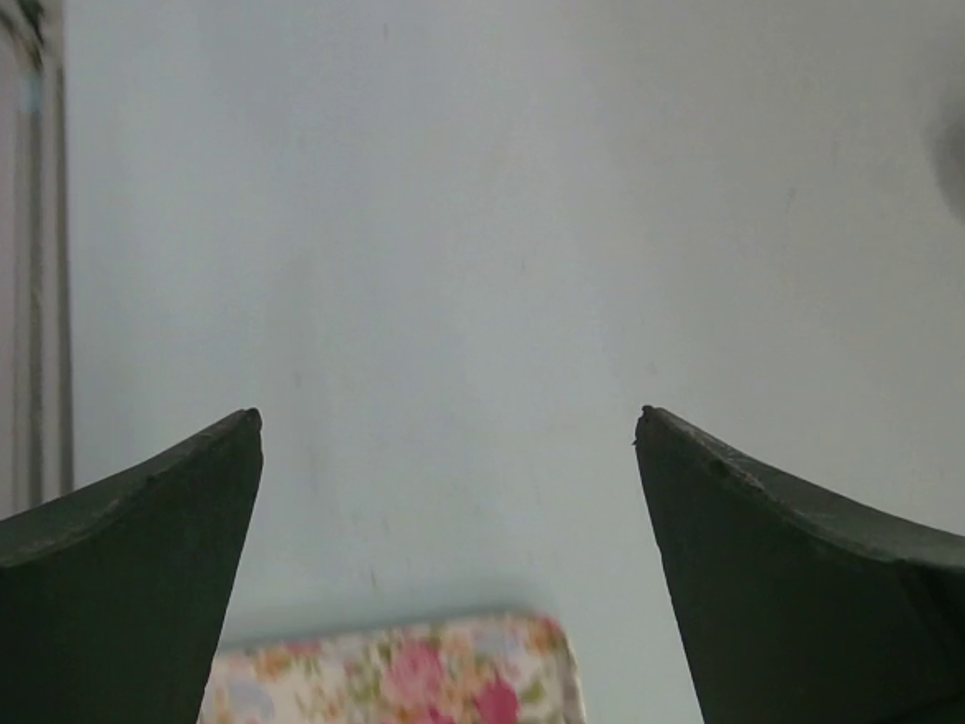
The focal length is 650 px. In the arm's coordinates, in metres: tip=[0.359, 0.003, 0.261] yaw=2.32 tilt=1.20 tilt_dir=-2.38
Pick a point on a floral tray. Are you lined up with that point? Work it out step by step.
Floral tray: pixel (480, 676)
Where the gripper would land if it went straight down: (475, 503)
Error right in the image: about 0.001 m
Error up in the image: about -0.093 m
Image right, in the arm's axes = (cos(yaw), sin(yaw)) = (cos(2.32), sin(2.32)) = (-0.681, 0.732)
Image up, in the arm's axes = (-sin(yaw), cos(yaw)) = (-0.732, -0.681)
Move = error right * image right + error up * image up = 0.001 * (-0.681, 0.732) + (-0.093) * (-0.732, -0.681) = (0.067, 0.064) m
Goal = tip + move = (0.359, 0.003) + (0.067, 0.064) = (0.426, 0.067) m
Distance to move = sqrt(0.067^2 + 0.064^2) = 0.093 m
Lined up (within 0.02 m)? 0.093 >= 0.02, so no
